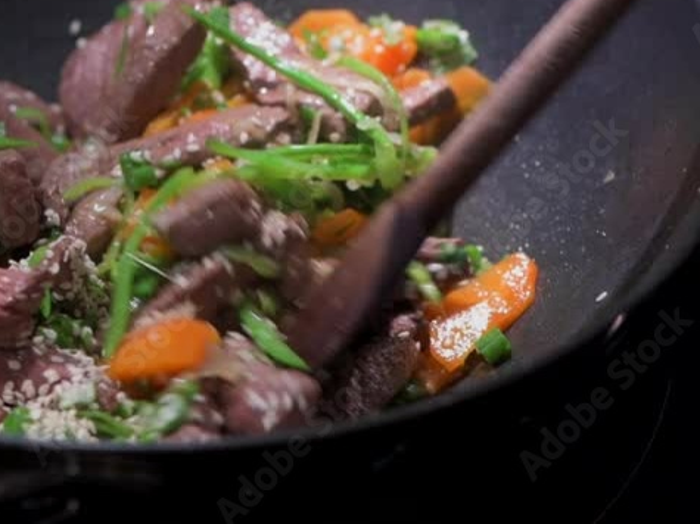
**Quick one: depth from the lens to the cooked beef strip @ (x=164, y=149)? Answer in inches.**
Around 20.6 in.

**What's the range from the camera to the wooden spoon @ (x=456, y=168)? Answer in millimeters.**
Around 460 mm.

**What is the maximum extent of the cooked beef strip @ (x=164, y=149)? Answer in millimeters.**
Around 69 mm.

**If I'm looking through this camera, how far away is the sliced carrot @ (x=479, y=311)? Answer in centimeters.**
Around 50.2 cm.

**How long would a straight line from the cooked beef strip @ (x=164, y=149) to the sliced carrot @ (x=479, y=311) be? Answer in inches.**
Around 3.7 in.

